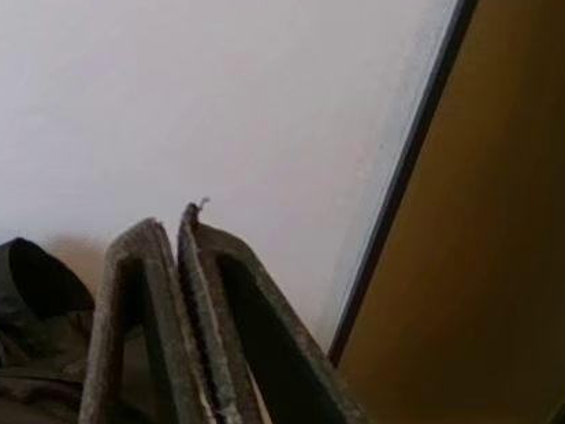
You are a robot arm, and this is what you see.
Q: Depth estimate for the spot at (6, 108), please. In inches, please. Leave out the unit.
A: 24.4
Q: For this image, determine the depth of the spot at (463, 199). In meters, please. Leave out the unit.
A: 0.752
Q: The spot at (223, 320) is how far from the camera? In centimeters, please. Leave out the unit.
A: 10.6
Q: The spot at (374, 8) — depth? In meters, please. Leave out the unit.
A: 0.614
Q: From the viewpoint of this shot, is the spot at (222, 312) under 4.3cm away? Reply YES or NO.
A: NO
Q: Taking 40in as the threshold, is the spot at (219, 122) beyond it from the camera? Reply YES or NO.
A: NO
